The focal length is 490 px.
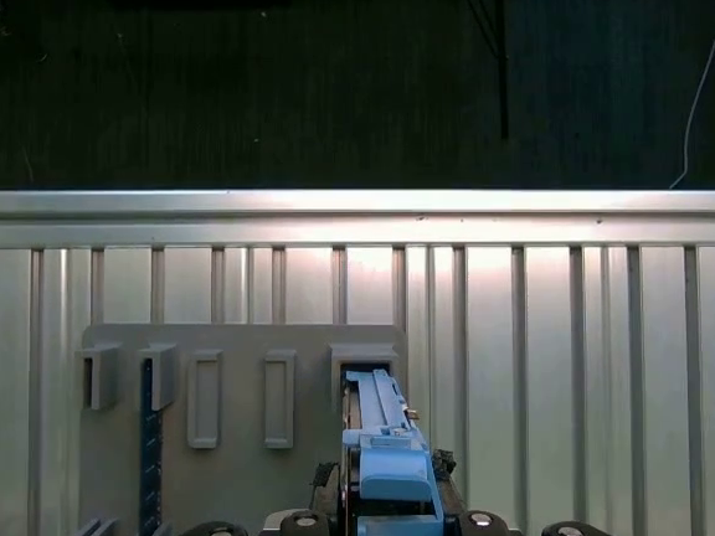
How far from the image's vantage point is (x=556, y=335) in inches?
12.90

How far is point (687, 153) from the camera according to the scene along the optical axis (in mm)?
1187

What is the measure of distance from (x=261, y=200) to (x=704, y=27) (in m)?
1.39

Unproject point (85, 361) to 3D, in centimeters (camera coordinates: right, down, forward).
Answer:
(-16.1, 5.5, 28.5)

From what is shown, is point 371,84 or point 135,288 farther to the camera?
point 371,84

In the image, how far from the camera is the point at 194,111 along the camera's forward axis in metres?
1.14

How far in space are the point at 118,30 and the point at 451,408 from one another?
3.984ft

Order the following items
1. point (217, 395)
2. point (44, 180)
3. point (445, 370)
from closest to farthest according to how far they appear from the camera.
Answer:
1. point (217, 395)
2. point (445, 370)
3. point (44, 180)

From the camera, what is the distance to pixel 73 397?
1.024 ft

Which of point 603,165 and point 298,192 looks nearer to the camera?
point 298,192

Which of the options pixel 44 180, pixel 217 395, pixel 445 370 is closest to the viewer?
pixel 217 395

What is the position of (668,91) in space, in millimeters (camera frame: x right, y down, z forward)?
(757, -430, 1197)

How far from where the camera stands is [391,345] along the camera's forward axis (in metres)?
0.31

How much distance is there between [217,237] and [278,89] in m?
0.92

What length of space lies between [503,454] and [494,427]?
0.02 m

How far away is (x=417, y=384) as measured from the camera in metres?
0.32

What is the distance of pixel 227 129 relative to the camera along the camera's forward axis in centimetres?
113.8

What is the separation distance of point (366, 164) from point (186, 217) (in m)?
0.86

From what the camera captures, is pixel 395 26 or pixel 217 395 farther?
pixel 395 26

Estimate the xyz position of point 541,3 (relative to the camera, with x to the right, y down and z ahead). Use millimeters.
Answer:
(447, -642, 1195)

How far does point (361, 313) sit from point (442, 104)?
0.95m

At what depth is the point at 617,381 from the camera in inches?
12.89

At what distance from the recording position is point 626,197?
33.3 cm
